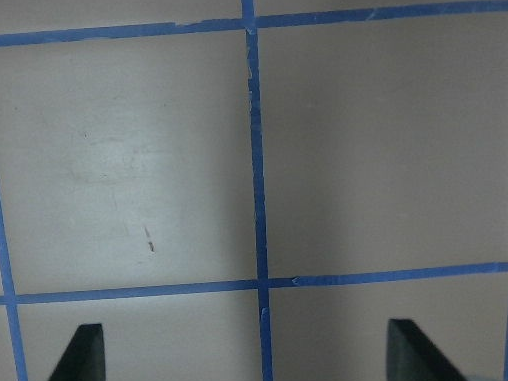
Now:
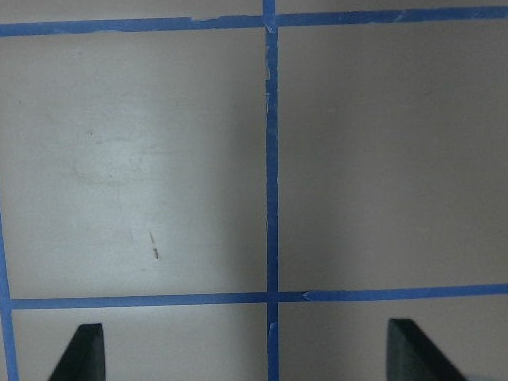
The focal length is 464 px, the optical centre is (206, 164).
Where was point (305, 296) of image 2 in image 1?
[293, 281]
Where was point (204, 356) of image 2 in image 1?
[200, 341]
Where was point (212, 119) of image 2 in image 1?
[199, 118]
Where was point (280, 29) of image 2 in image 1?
[259, 30]
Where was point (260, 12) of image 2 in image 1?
[240, 15]
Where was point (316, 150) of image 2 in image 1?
[298, 143]
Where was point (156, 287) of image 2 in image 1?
[152, 278]
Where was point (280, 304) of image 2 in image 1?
[270, 290]
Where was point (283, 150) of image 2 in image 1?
[267, 145]
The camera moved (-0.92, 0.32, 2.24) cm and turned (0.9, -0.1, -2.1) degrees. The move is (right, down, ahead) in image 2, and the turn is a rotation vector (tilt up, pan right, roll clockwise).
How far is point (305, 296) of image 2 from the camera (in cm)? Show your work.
Same point in image 1: (293, 281)
Lens distortion: small
With the camera's turn undone = (293, 281) rotated by (-0.9, 0.1, 2.1) degrees = (290, 292)
Parallax in x = 290 - 305 = -15 px
Pixels from centre = 290 - 206 = 84 px
Depth = (focal length * move right - pixels from centre * move ahead) / parallax = (464 * (-0.92) - 84 * 2.24) / (-15) = (-426.88 - 188.16) / (-15) = -615.04 / (-15) = 41.0 cm
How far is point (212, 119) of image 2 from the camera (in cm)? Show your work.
Same point in image 1: (199, 118)
Lens distortion: small
With the camera's turn undone = (199, 118) rotated by (-0.9, 0.1, 2.1) degrees = (201, 125)
Parallax in x = 201 - 212 = -11 px
Pixels from centre = 201 - 206 = -5 px
Depth = (focal length * move right - pixels from centre * move ahead) / parallax = (464 * (-0.92) - (-5) * 2.24) / (-11) = (-426.88 - (-11.2)) / (-11) = -415.68 / (-11) = 37.8 cm
